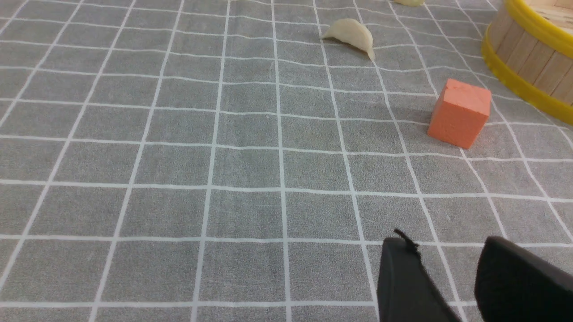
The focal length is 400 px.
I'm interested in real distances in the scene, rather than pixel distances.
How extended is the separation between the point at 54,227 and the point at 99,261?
0.118 ft

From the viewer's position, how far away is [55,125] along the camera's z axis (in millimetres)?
288

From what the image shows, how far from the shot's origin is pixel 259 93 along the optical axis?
344 millimetres

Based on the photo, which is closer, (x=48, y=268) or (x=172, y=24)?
(x=48, y=268)

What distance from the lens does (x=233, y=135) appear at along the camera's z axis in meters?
0.30

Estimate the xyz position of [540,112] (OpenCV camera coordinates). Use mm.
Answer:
(233, -49, 376)

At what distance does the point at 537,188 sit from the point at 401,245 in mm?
253

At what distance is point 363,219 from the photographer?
0.26m

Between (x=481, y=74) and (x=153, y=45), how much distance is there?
32.8cm

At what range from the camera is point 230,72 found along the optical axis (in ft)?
1.19

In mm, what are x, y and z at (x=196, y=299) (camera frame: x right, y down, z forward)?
(-48, 70, 212)

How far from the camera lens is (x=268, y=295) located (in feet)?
0.72

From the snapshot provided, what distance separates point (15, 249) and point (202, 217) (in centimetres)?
9.9

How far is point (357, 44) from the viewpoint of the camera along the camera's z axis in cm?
41.3

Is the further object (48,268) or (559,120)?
(559,120)

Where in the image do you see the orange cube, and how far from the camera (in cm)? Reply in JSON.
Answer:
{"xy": [459, 113], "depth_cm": 30.5}

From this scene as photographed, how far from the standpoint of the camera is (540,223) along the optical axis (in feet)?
0.93

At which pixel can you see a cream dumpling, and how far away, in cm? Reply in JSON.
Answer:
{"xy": [348, 37], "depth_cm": 41.6}

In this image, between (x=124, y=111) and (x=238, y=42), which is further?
(x=238, y=42)
